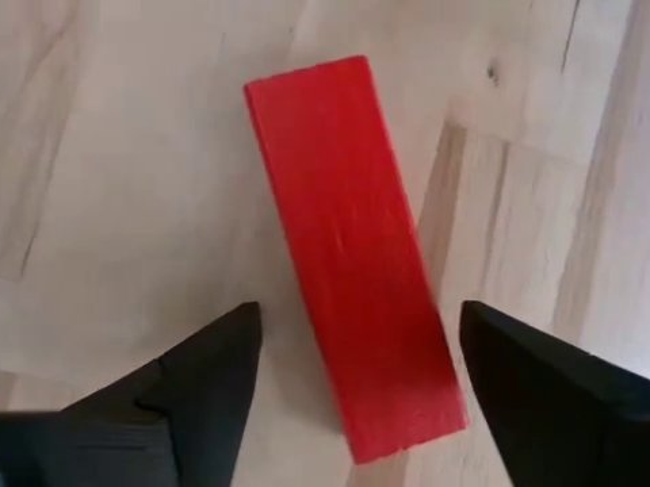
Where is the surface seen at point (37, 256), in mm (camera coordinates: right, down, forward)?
(-70, 3, 105)

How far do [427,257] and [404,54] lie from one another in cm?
5.4

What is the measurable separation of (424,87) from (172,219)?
2.92 inches

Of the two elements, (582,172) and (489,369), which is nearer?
(489,369)

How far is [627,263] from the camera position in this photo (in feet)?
0.41

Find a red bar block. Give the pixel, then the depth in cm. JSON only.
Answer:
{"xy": [336, 190], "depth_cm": 10.0}

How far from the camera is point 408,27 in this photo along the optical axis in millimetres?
116

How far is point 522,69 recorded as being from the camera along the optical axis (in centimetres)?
12.1

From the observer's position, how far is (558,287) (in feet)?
0.40

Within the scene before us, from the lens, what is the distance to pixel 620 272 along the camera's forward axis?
0.12 m

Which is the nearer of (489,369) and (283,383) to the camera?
(489,369)

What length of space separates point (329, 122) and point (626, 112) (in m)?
0.09

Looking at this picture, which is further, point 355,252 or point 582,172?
point 582,172

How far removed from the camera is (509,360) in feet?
0.27

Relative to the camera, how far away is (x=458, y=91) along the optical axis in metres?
0.12

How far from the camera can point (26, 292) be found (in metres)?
0.10

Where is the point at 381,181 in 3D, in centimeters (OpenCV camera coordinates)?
(1.3, -1.4, 10.1)

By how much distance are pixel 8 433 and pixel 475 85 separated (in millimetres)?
122
